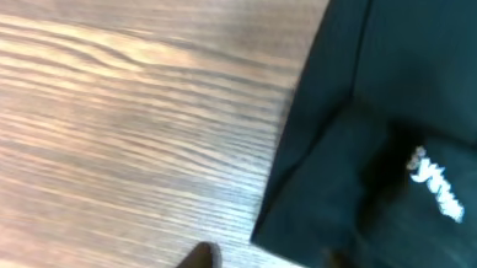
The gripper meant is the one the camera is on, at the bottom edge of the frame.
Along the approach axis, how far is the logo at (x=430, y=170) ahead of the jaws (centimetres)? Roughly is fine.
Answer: Around 7cm
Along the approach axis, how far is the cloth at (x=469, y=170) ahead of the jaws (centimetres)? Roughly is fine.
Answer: Around 7cm
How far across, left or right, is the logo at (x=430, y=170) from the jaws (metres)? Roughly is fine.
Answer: Right by 0.06m
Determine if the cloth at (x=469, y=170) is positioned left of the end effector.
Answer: No
